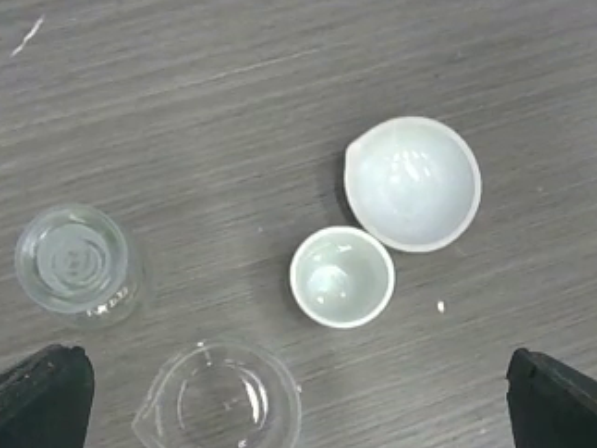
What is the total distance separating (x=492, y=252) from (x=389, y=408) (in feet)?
0.31

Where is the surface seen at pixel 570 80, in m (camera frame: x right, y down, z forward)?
(0.144, -0.076, 0.388)

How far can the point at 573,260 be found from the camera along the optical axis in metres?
0.37

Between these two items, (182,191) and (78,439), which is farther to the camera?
(182,191)

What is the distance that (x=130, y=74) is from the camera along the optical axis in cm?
36.1

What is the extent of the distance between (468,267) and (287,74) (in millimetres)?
132

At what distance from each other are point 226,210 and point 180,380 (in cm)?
8.3

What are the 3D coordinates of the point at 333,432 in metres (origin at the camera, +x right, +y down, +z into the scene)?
(0.017, 0.098, 0.335)

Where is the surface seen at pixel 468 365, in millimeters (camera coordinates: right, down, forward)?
(83, 69, 349)

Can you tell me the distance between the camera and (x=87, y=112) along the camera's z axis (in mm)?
355

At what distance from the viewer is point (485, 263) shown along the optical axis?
361 millimetres

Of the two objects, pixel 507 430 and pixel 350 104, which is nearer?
pixel 507 430

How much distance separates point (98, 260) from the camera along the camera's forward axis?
0.26 m

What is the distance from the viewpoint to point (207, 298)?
0.34 metres

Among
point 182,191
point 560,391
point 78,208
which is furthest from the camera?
point 182,191

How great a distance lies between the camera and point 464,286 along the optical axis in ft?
1.17

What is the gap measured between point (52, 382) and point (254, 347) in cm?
21.5

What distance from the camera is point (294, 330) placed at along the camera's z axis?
34.3 centimetres

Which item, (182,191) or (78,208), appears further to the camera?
(182,191)

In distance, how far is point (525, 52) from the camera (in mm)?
388

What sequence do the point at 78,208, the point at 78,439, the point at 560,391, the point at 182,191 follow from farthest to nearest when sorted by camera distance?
the point at 182,191, the point at 78,208, the point at 78,439, the point at 560,391

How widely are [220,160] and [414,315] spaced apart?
0.397 ft

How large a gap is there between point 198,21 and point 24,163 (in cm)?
11.0
